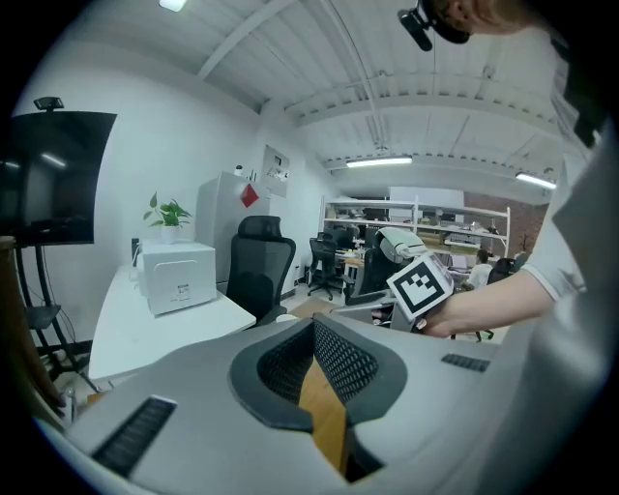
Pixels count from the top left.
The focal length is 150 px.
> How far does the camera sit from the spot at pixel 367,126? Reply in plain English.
Close to 190 centimetres.
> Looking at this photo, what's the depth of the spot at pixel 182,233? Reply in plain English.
110 centimetres.
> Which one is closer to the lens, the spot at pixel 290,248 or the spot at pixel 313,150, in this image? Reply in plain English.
It's the spot at pixel 290,248.
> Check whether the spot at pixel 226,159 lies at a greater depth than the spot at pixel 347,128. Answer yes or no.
No.
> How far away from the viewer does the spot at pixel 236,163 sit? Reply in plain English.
Looks like 145 centimetres.
